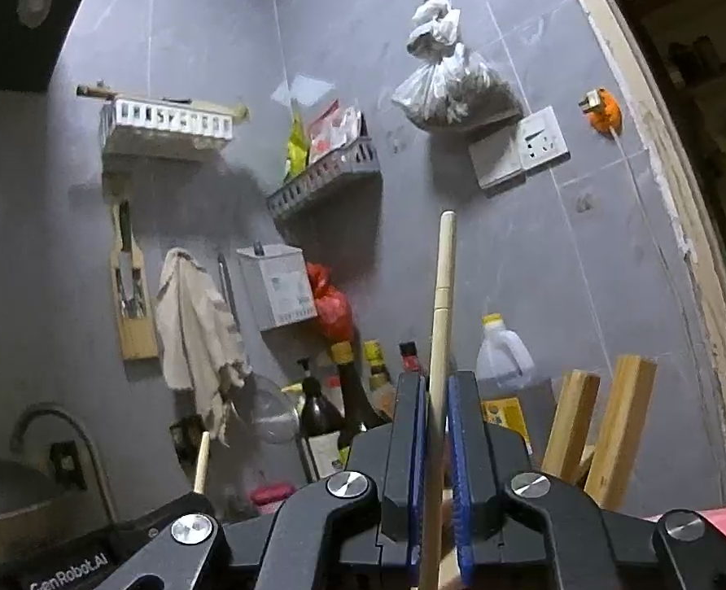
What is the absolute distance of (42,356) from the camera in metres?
0.70

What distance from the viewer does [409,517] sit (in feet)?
0.26

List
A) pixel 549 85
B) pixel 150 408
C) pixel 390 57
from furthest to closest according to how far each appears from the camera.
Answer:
1. pixel 390 57
2. pixel 150 408
3. pixel 549 85

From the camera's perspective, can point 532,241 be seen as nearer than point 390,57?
Yes

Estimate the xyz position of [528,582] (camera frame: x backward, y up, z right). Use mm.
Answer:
(-68, -47, 25)

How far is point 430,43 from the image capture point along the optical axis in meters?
0.79

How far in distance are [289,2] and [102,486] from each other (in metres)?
1.25

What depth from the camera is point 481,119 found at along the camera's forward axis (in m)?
0.78

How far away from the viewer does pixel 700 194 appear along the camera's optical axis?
62.0cm

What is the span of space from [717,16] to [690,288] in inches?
65.86

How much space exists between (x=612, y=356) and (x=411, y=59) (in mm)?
683

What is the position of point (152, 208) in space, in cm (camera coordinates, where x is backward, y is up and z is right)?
(-90.3, 15.9, -41.2)

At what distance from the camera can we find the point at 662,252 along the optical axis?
2.083ft

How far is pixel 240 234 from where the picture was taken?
1.03 meters

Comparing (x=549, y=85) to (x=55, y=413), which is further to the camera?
(x=549, y=85)

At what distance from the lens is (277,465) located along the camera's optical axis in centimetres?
93.6

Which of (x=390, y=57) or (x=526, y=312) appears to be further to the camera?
(x=390, y=57)

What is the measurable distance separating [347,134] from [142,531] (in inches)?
36.77

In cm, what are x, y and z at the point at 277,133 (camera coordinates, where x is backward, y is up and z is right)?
(-116.9, 38.8, -21.6)

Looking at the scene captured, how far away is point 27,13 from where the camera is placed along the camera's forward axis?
56.4 cm

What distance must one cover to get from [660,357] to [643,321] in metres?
0.06

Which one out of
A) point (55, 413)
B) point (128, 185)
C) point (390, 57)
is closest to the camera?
point (55, 413)

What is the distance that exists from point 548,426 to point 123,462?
0.69 metres
